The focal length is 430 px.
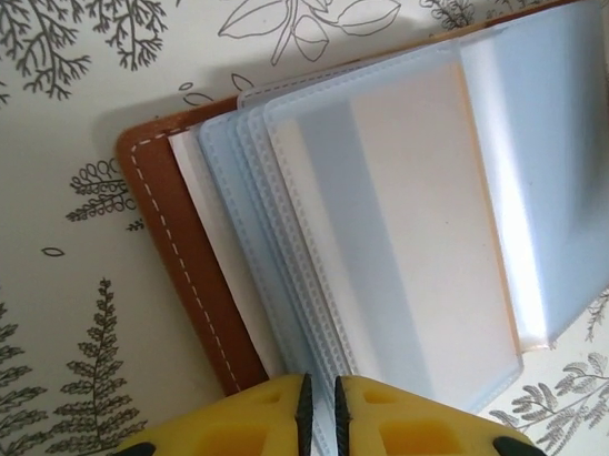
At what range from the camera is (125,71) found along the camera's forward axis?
0.081 meters

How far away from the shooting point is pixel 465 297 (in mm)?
111

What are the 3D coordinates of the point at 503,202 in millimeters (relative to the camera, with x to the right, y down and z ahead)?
(55, -7, 118)

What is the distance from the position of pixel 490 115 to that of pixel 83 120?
95 millimetres

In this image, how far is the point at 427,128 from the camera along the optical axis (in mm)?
100

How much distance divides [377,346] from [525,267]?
0.058 m

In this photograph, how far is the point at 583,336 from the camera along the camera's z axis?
6.65 inches

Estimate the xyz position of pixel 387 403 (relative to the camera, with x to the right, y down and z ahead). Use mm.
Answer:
(15, 31, 76)

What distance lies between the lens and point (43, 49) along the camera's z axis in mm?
74

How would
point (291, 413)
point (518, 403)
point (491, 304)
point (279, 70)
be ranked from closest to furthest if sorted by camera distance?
point (291, 413) → point (279, 70) → point (491, 304) → point (518, 403)

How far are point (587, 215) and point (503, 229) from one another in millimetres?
43

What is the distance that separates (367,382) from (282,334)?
2.0 centimetres

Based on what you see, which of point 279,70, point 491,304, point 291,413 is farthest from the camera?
point 491,304

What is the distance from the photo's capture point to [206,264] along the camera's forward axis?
0.084 m

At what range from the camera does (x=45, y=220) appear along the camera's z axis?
76 millimetres

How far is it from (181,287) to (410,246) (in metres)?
0.051

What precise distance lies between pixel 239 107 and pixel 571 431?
18.3 cm

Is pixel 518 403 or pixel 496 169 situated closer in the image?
pixel 496 169

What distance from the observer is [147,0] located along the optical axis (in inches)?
3.22

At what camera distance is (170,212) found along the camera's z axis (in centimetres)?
8.0

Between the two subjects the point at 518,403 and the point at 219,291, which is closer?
the point at 219,291

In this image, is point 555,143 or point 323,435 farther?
point 555,143

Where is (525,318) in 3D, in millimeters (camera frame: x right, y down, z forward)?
(68, 28, 130)
